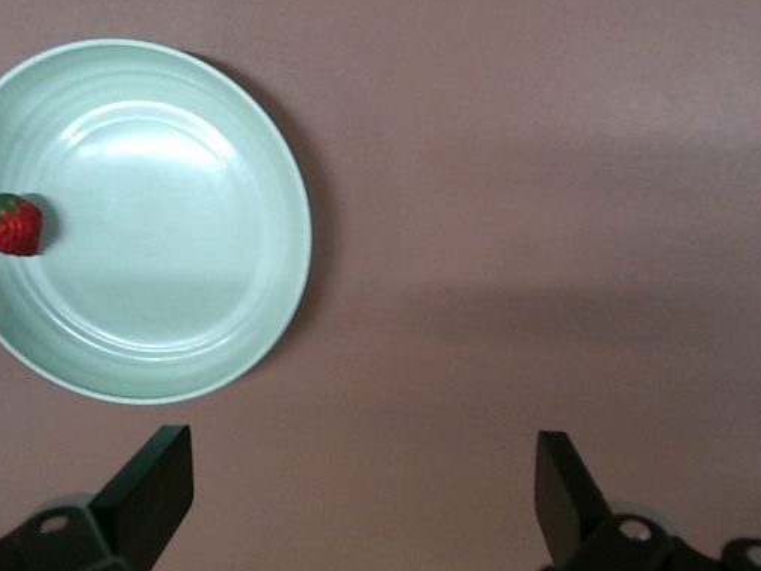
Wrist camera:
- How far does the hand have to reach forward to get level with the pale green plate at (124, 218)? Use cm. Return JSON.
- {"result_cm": 17.4}
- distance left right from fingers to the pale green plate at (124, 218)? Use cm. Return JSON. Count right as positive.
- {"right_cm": -14.8}
